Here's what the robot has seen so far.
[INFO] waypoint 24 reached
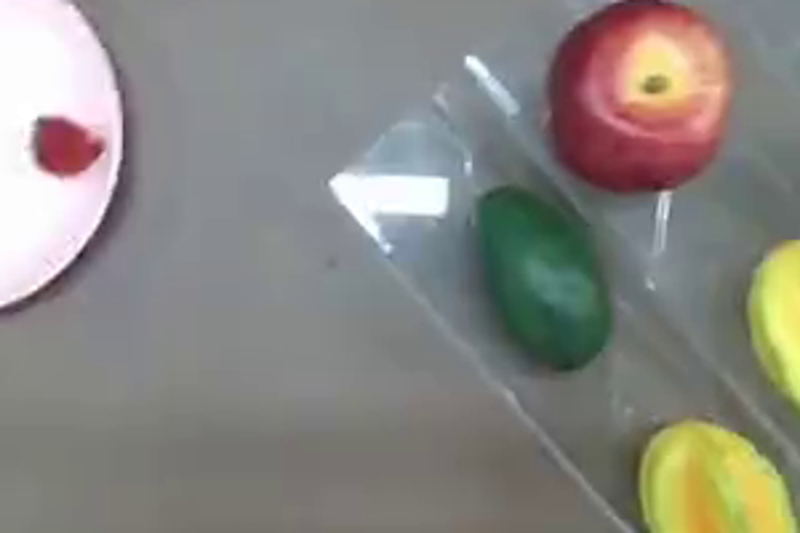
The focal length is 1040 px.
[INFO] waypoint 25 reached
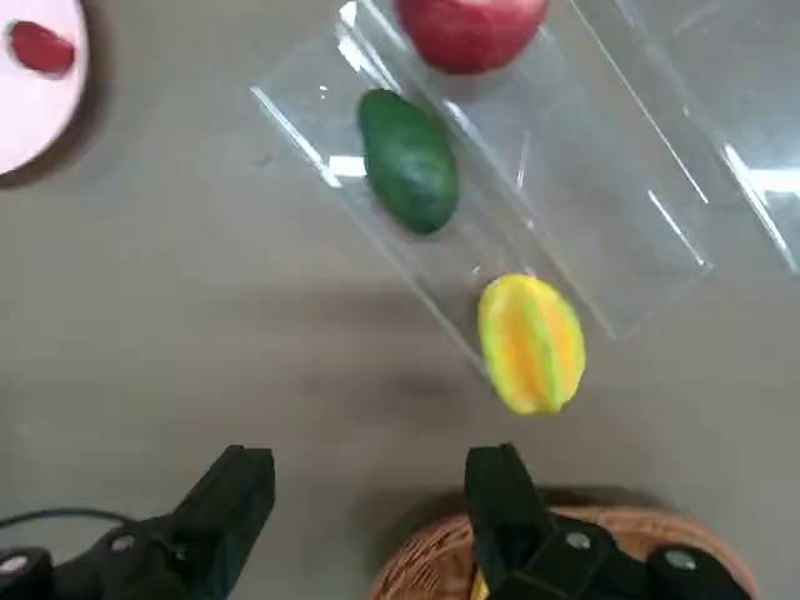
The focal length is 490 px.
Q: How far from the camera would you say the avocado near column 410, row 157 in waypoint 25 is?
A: 29.5cm or so.
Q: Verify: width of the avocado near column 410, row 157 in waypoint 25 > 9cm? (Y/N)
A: N
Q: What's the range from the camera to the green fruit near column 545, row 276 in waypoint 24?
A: Maybe 49.4cm.
